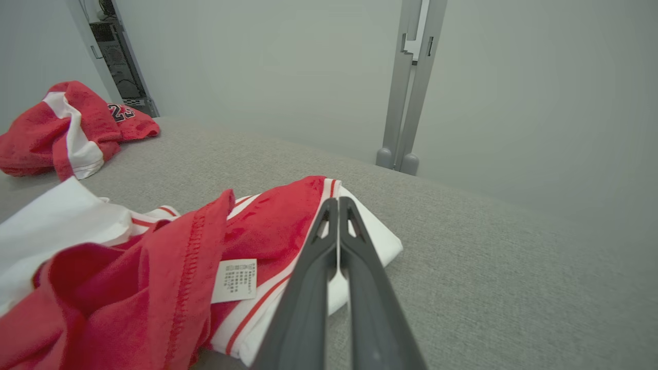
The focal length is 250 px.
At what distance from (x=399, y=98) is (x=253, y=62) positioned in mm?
413

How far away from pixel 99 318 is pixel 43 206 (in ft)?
0.323

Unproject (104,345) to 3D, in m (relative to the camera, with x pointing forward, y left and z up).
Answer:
(0.109, 0.101, -0.072)

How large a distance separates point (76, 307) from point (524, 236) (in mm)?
353

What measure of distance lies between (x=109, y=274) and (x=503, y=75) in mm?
605

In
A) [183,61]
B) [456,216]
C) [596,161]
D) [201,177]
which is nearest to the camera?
[456,216]

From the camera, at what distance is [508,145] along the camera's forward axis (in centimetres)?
52.2

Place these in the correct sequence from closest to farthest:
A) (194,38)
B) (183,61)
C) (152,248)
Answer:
1. (152,248)
2. (194,38)
3. (183,61)

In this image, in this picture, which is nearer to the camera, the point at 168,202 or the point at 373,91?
the point at 168,202

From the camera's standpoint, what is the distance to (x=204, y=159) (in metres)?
0.363

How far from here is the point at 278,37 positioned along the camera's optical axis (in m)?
0.630

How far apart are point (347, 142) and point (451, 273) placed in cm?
52.2

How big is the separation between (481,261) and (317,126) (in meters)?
0.566

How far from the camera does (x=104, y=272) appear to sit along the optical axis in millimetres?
126

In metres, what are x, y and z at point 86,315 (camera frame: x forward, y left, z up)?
(0.114, 0.114, -0.062)

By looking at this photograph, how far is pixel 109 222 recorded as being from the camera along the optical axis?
0.531 feet

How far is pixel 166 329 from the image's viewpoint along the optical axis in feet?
0.367

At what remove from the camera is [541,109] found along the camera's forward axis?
1.521ft

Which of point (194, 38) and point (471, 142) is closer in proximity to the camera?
point (471, 142)

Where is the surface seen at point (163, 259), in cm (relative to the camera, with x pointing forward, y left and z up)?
(12.5, 8.2, -3.8)

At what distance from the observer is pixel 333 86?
631mm

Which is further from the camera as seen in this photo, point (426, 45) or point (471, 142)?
point (471, 142)

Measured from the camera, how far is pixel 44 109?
0.323 metres
